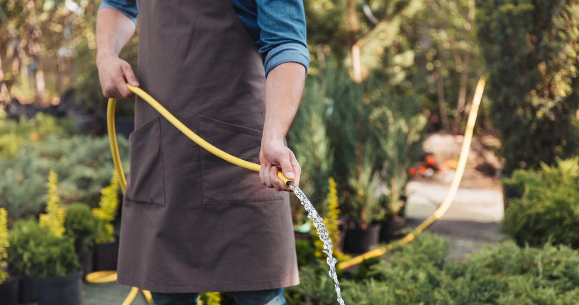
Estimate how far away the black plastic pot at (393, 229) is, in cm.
385.4
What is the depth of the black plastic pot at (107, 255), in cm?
313.7
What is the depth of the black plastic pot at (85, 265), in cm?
305.9
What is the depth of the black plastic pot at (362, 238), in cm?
364.3
